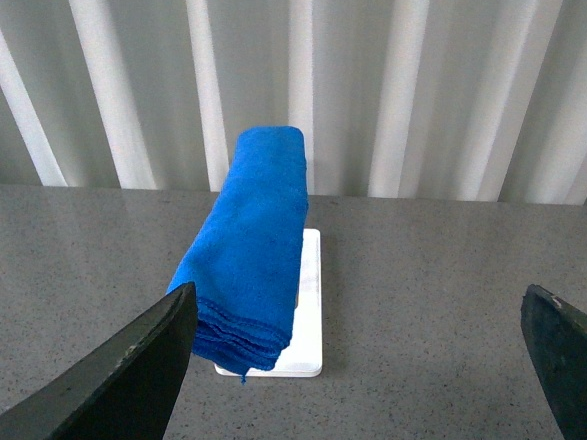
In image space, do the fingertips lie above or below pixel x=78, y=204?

Below

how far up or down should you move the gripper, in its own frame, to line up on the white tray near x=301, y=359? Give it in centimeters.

Down 26.1 cm

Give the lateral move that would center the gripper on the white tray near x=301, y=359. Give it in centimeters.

Left 2.7 cm

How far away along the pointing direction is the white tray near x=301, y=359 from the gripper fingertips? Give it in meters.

~0.201 m

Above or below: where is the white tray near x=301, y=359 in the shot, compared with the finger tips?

Below

